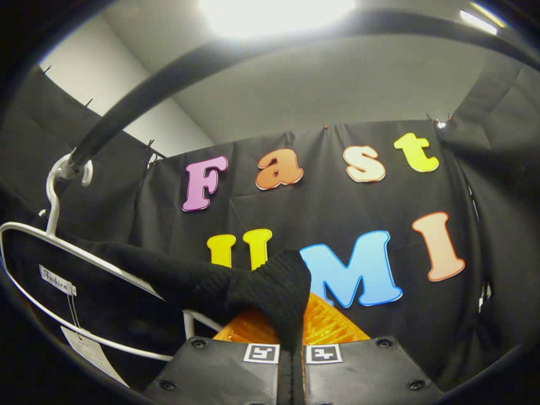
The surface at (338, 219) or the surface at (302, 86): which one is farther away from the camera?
the surface at (302, 86)
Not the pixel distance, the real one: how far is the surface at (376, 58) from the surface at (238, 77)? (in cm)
roughly 157.8 cm
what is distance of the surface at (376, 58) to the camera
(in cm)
roughly 142.1 cm
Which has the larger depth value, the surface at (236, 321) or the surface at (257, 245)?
the surface at (257, 245)
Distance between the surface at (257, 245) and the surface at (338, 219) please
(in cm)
roughly 33.6 cm
